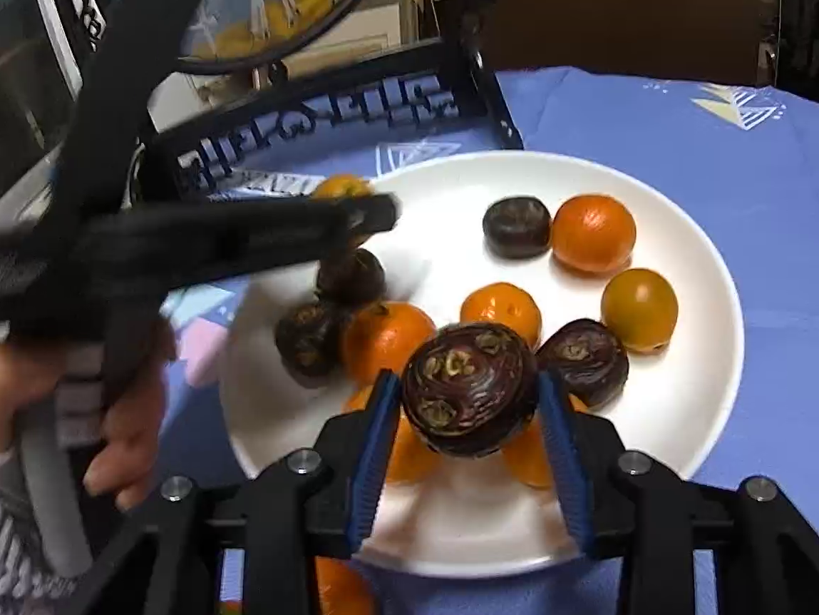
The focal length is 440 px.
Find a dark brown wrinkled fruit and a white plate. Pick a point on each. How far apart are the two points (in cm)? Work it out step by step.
Dark brown wrinkled fruit: at (470, 389), depth ≈ 10.8 cm
White plate: at (702, 272), depth ≈ 19.6 cm
Gap across the image ≈ 12.0 cm
Depth gap = 19.6 − 10.8 = 8.8 cm
Straight-line distance = √(gap across the image² + depth gap²) = √(12.0² + 8.8²) = 14.9 cm
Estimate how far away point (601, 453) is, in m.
0.08
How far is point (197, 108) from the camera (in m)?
1.16
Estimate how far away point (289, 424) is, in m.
0.19
